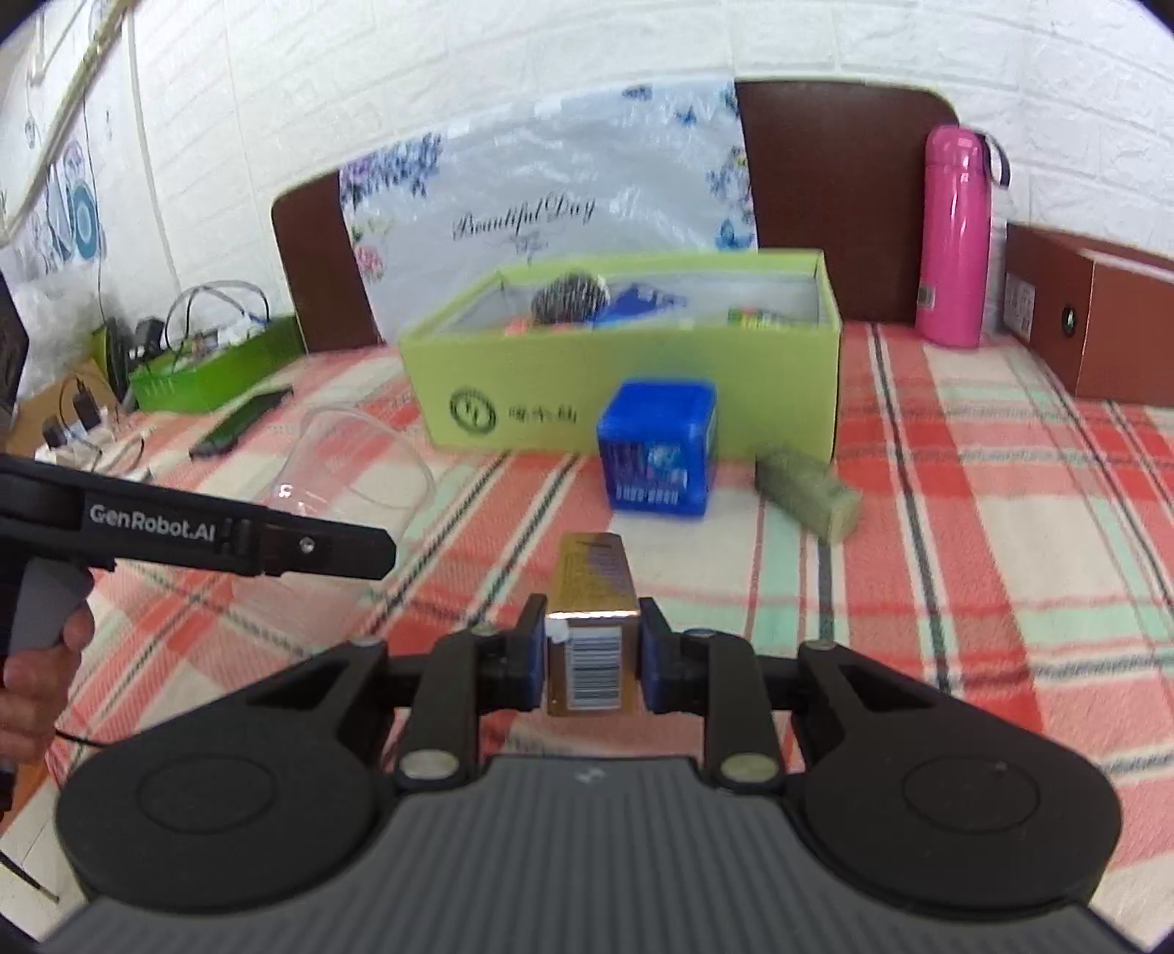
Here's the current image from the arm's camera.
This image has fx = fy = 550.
Teleop here, how wide is the gold box @ <593, 607> so I can set the jaws?
Answer: 0.8 inches
For a two-finger grasp, how wide is the barcode @ <593, 647>?
Answer: 0.5 inches
I want to know how far the phone @ <226, 435> is from the camera.
Answer: 19.7 inches
